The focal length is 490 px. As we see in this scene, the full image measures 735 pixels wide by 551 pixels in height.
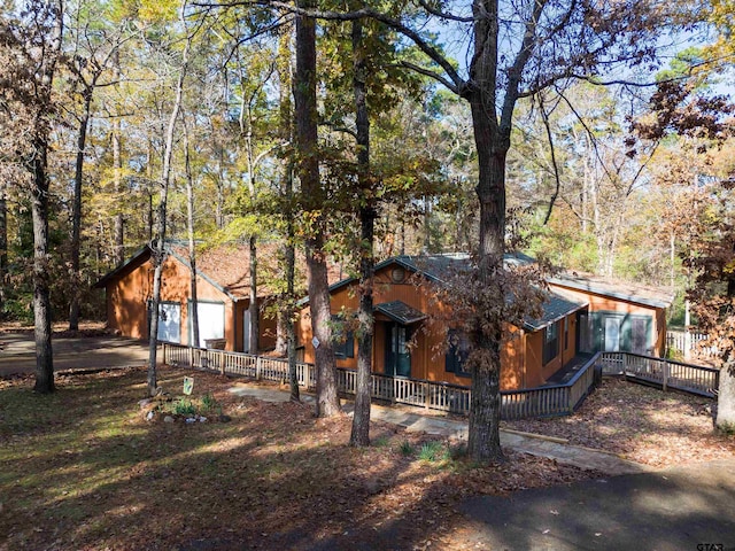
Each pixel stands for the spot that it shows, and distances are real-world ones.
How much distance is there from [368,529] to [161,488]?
143 inches

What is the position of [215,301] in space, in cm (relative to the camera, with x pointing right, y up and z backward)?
(-742, -126, -2372)

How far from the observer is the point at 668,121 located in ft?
31.9

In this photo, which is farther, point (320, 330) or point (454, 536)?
point (320, 330)

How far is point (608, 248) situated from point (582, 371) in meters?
25.4

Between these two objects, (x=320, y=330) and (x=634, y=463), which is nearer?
(x=634, y=463)

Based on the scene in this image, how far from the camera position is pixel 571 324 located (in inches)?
853

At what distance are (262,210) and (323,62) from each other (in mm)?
6339

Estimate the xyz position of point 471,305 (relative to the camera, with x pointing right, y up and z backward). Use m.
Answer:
(1.62, -0.47, -7.59)

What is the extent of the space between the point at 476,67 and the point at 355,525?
711 cm

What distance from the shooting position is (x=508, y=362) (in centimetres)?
1475

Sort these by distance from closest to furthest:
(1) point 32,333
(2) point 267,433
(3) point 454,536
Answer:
(3) point 454,536 → (2) point 267,433 → (1) point 32,333

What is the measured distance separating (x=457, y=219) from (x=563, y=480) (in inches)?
194

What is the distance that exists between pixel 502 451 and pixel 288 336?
6.79m

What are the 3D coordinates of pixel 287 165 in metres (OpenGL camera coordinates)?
(-1.78, 2.45, -10.87)

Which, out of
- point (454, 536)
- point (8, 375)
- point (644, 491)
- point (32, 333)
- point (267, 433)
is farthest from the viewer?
point (32, 333)

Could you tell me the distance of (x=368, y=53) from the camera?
904 centimetres

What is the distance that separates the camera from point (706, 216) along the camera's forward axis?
49.5 feet

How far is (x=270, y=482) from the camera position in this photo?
7.78m

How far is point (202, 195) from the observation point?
3319 cm

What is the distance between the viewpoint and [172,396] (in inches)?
543

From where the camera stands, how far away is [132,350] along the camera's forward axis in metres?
22.4
